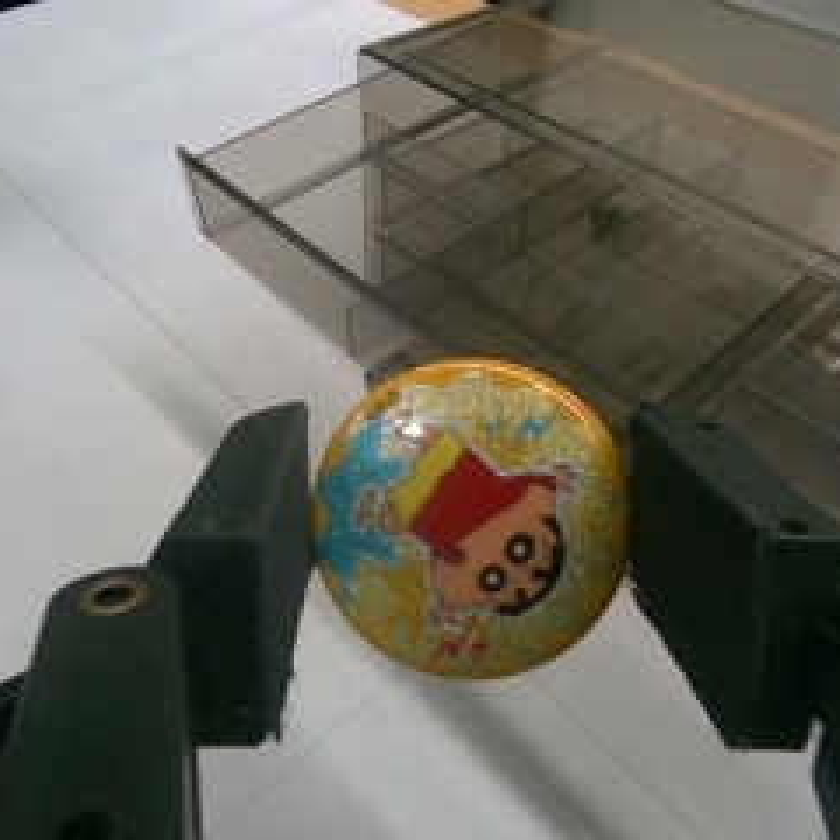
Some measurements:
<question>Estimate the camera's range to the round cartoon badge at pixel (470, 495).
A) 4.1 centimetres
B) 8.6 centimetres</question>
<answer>B</answer>
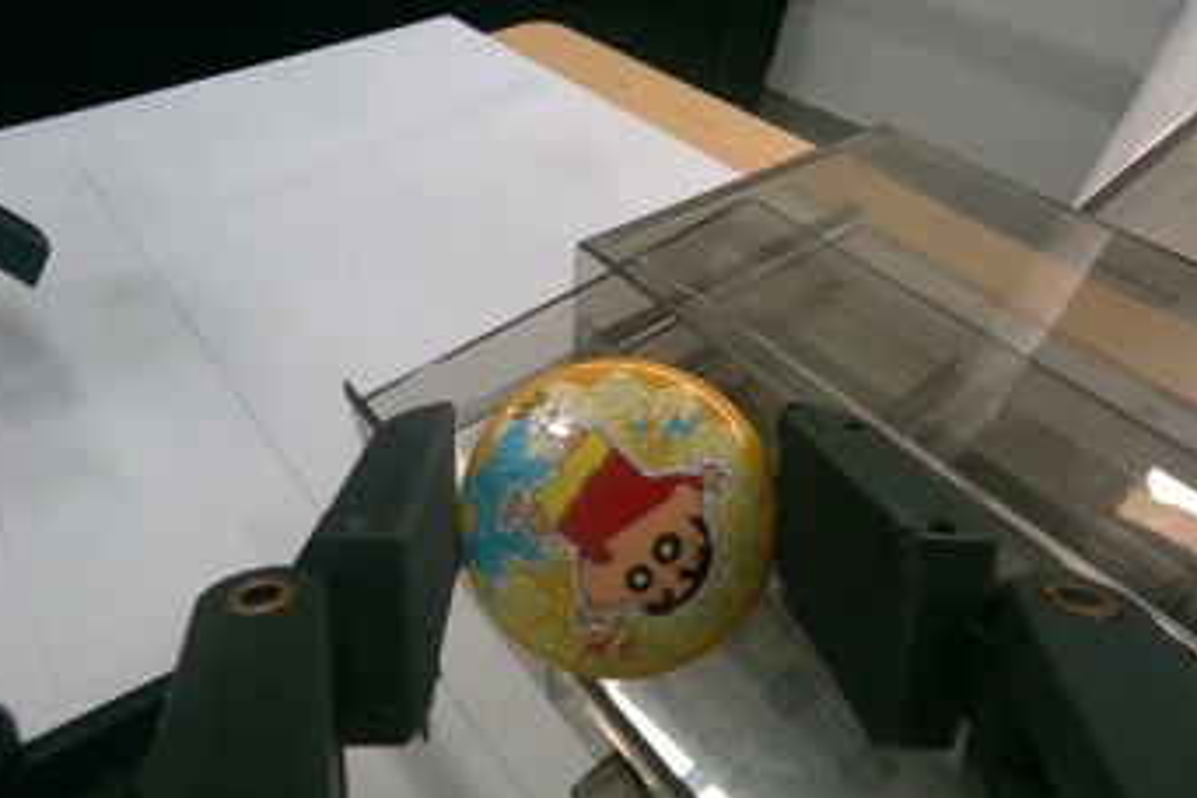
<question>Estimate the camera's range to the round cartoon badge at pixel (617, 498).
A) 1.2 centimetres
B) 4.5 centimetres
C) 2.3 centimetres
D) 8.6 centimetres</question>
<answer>D</answer>
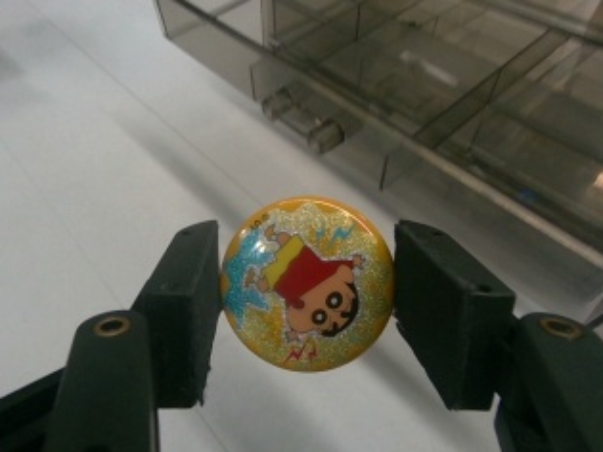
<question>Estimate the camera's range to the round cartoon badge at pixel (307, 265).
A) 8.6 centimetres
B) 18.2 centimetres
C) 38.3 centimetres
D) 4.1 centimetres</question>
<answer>A</answer>
